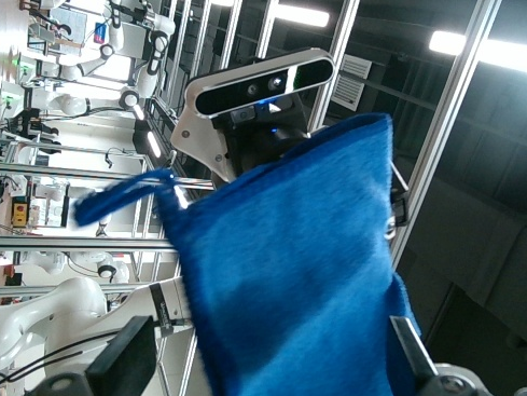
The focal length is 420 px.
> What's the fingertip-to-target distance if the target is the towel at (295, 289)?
about 45 millimeters
